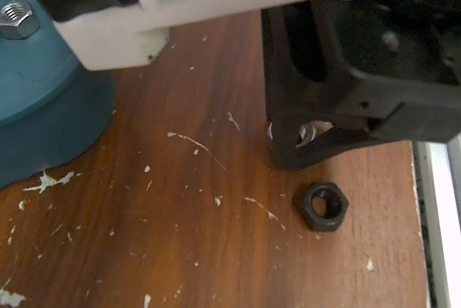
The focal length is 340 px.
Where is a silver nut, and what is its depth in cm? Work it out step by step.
Pixel: (18, 25)
Opposite edges: (7, 3), (24, 37)
Size in pixels = √((24 - 7)² + (37 - 3)²) = 38 px
Actual size ≈ 2.6 cm
Depth = focal length · actual size / size in pixels = 340 · 2.6 / 38 = 23.3 cm
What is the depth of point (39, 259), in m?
0.172
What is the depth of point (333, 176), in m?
0.186
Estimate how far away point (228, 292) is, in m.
0.162
